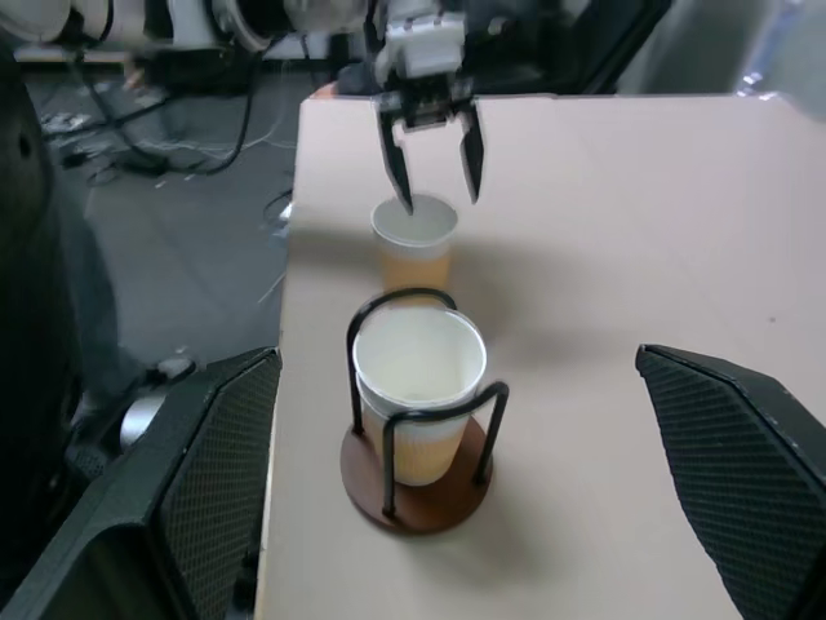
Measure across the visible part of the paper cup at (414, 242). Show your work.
Actual size ≈ 5.4 cm
Opposite edges: (379, 243), (450, 241)
Size in the image = √((450 - 379)² + (243 - 241)²) = 71 px
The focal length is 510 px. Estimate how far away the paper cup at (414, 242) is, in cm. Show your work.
Distance = focal length · actual size / size in the image = 510 · 5.4 / 71 = 38.8 cm
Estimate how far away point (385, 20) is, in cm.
35.0
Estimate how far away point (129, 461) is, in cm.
6.4
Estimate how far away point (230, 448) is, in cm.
7.6
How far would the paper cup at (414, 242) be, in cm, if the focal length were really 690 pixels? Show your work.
Distance = focal length · actual size / size in the image = 690 · 5.4 / 71 = 52.5 cm
